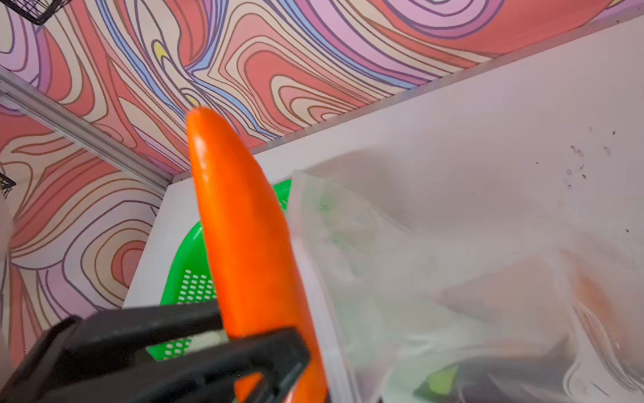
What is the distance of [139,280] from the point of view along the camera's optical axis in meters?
0.811

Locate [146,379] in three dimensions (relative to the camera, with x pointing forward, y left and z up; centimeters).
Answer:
(12.4, 5.2, -4.9)

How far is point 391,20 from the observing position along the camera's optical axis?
1.705 feet

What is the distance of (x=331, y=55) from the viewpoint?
0.588 metres

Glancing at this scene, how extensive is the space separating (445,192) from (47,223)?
74.2 centimetres

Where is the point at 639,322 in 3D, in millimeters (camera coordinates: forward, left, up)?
(302, -262, -93)

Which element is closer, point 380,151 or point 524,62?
point 524,62

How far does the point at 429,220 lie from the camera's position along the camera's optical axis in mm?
465

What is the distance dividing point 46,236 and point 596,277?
2.895 feet

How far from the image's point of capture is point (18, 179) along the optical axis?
0.754 metres

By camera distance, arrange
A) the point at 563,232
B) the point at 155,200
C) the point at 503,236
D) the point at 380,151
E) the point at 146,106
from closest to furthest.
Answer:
the point at 563,232
the point at 503,236
the point at 380,151
the point at 146,106
the point at 155,200

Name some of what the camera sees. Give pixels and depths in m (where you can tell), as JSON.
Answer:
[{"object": "orange carrot", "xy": [245, 257], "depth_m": 0.134}, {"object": "zipper strip", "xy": [322, 305]}, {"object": "clear bag", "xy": [509, 305]}, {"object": "dark eggplant", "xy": [509, 400]}]

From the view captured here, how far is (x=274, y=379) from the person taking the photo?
0.133 metres

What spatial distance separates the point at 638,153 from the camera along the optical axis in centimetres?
35.2

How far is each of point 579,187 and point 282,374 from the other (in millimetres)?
373

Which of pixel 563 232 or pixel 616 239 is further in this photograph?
pixel 563 232

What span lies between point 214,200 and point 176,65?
0.617 metres

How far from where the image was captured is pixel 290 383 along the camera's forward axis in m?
0.135
